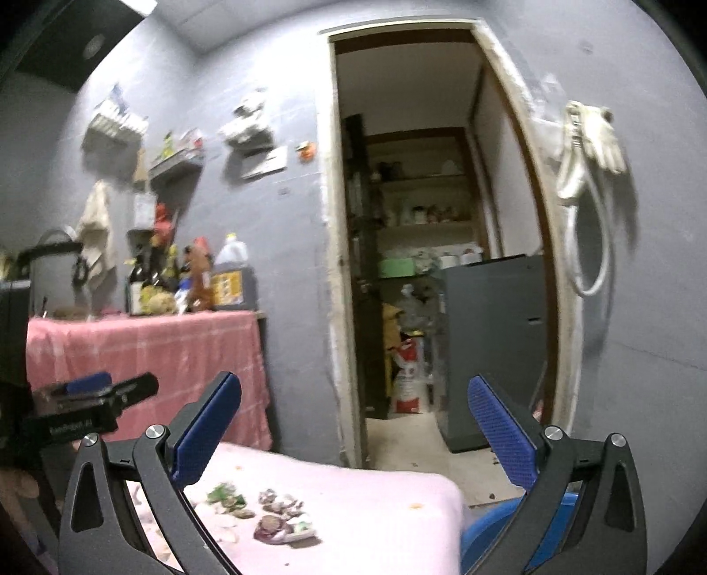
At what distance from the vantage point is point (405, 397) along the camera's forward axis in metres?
1.575

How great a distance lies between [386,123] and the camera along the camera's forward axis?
1846mm

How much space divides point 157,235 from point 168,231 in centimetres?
18.9

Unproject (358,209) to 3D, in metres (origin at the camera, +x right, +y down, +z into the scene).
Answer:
(0.048, -0.524, 1.613)

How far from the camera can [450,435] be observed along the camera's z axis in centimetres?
104.5

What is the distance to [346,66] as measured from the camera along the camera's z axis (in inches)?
46.85

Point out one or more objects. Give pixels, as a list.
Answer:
- trash [270, 524]

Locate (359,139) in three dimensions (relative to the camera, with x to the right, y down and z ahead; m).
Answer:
(0.056, -1.046, 1.626)

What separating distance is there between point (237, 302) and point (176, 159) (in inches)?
25.31

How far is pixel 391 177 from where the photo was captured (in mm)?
2011

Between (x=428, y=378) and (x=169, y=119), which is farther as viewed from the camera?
(x=428, y=378)

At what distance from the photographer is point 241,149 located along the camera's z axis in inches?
30.88

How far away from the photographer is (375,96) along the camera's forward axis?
4.943 ft

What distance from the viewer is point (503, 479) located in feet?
2.488

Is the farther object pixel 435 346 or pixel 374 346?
pixel 374 346

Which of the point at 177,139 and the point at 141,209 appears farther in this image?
the point at 177,139

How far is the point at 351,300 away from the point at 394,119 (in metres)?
1.741

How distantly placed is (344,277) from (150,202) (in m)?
0.818
